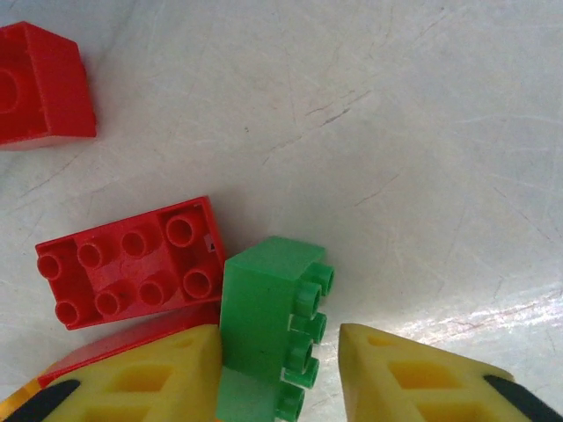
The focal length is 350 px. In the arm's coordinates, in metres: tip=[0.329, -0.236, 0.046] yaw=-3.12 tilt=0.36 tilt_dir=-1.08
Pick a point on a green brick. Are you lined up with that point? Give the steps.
Green brick: pixel (264, 316)
Going straight down, the gripper lands at: (279, 342)
Gap right in the image ≈ -0.003 m
Gap up in the image ≈ 0.009 m
Image right, in the arm's axes = (cos(yaw), sin(yaw)) = (cos(-3.12), sin(-3.12)) = (-1.000, -0.022)
Image up, in the arm's axes = (-sin(yaw), cos(yaw)) = (0.022, -1.000)
Move = gap right × image right + gap up × image up = -0.003 × (-1.000, -0.022) + 0.009 × (0.022, -1.000) = (0.003, -0.009) m
New position = tip + move = (0.329, -0.236) + (0.003, -0.009) = (0.332, -0.245) m
Distance to move = √(0.003² + (-0.009)²) = 0.009 m
Lined up (within 0.02 m)? 0.009 < 0.02, so yes
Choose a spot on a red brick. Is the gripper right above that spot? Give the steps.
Red brick: pixel (132, 272)
Going straight down, the gripper lands at: (279, 342)
Gap right in the image ≈ -0.050 m
Gap up in the image ≈ 0.013 m
Image right, in the arm's axes = (cos(yaw), sin(yaw)) = (cos(-3.12), sin(-3.12)) = (-1.000, -0.022)
Image up, in the arm's axes = (-sin(yaw), cos(yaw)) = (0.022, -1.000)
Move = gap right × image right + gap up × image up = -0.050 × (-1.000, -0.022) + 0.013 × (0.022, -1.000) = (0.050, -0.012) m
New position = tip + move = (0.329, -0.236) + (0.050, -0.012) = (0.379, -0.248) m
Distance to move = √(0.050² + (-0.012)²) = 0.051 m
Lined up (within 0.02 m)? 0.051 ≥ 0.02, so no
